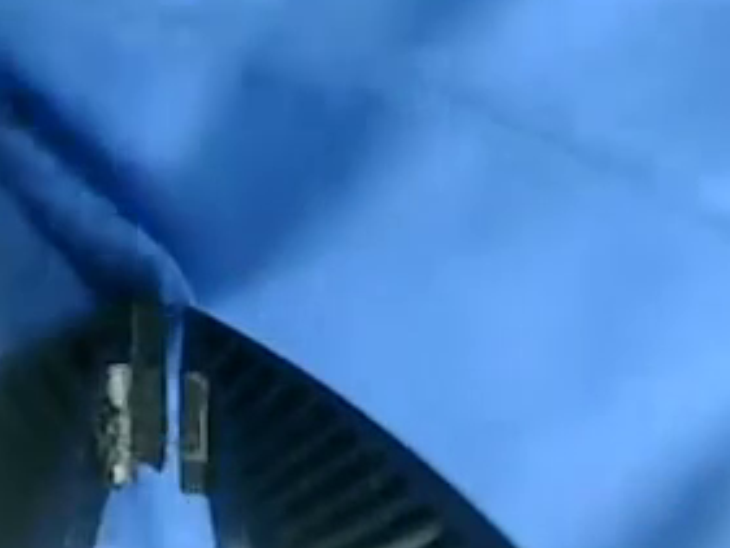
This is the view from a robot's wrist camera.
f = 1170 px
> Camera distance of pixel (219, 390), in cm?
11.9 cm
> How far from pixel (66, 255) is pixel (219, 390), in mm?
30 mm
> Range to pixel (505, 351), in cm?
15.5 cm
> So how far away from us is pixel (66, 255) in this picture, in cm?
13.5 cm
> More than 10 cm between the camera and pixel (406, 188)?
yep
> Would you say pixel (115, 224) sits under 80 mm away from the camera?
nope
